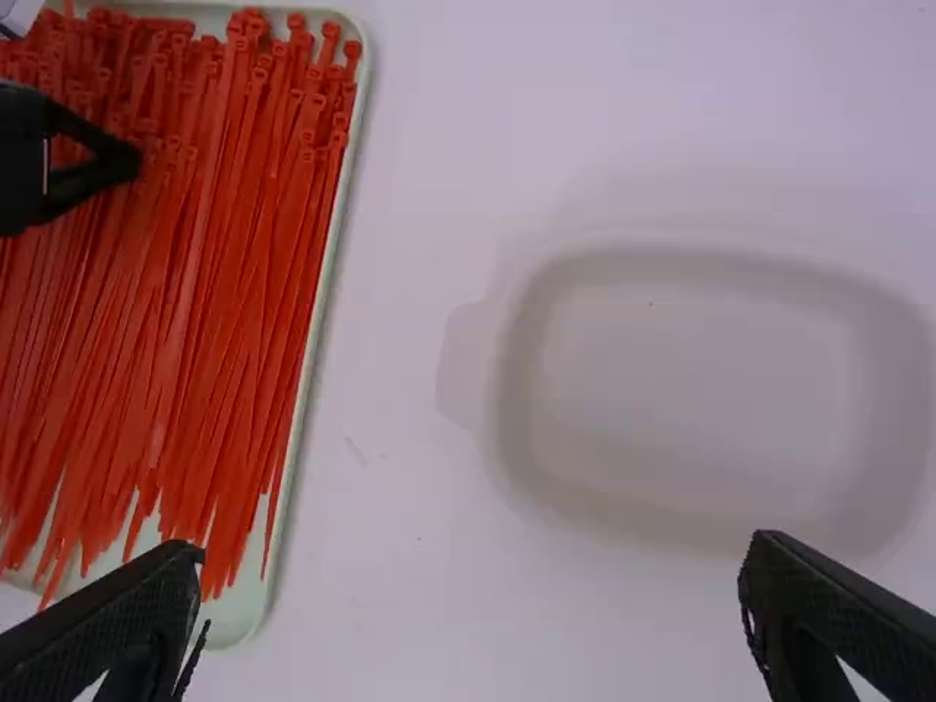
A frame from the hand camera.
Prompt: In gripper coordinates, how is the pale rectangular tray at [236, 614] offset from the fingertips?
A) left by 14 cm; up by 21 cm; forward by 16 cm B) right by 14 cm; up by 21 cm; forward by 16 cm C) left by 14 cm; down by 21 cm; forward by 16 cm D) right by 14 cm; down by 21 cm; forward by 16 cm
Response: C

